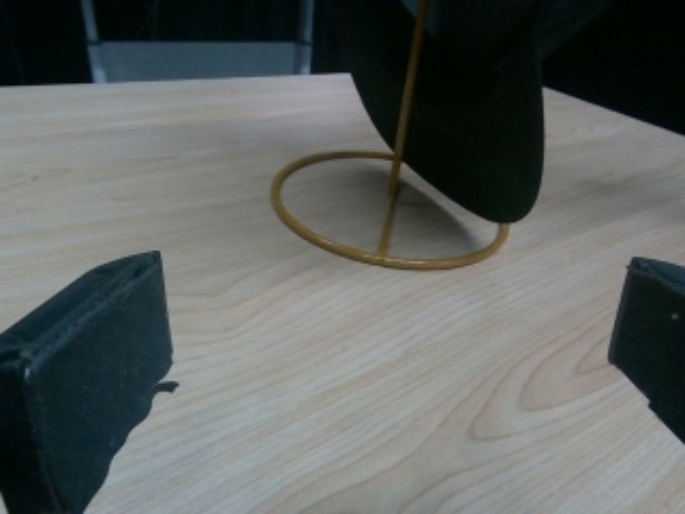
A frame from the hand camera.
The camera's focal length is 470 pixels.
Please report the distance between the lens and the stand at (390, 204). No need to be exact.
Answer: 30 centimetres.
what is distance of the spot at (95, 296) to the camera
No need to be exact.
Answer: Approximately 7 centimetres.
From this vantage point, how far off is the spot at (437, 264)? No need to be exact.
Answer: Roughly 26 centimetres.
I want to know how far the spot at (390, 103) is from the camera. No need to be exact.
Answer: 30 centimetres.
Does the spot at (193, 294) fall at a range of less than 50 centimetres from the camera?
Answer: yes
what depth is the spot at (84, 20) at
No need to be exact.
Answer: Roughly 141 centimetres from the viewpoint.
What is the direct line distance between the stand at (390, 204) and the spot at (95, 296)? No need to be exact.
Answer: Around 25 centimetres.
